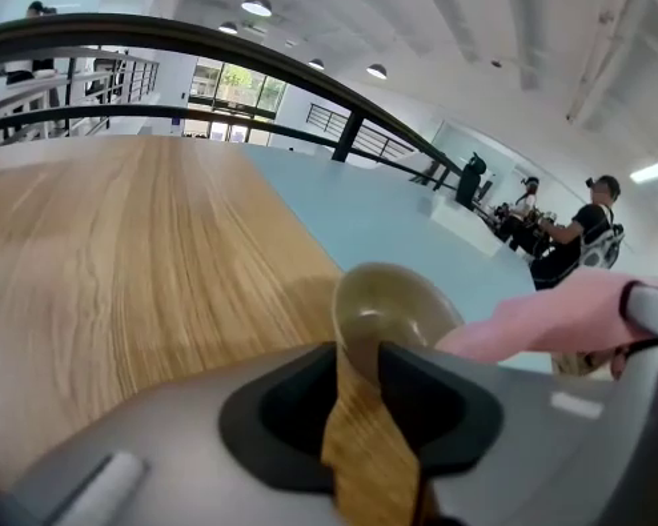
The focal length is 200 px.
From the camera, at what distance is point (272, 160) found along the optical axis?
0.440 metres

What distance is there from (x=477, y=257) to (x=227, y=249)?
59.2 centimetres

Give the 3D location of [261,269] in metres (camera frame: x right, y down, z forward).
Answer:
(-0.067, 0.007, 0.197)

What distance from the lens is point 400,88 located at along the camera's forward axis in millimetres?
4284

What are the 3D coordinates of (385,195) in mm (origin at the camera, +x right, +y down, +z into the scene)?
(171, -207, 571)

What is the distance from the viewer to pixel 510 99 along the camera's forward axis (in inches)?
100.31

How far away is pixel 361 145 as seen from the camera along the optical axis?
5.740 metres

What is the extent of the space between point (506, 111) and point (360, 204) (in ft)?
18.418

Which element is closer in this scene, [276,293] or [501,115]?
[276,293]

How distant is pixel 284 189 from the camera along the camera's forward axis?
34.5 cm

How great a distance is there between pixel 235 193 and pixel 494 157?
6105mm

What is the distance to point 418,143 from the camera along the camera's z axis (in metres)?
1.114

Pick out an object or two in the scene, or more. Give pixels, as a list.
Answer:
- bowl (390, 298)

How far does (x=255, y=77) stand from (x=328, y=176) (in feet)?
27.189

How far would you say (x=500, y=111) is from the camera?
9.349 ft

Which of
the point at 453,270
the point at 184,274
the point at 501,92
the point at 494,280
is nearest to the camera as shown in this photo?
the point at 184,274

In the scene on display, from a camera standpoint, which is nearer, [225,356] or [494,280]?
[225,356]

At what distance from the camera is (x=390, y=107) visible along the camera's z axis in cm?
470.6
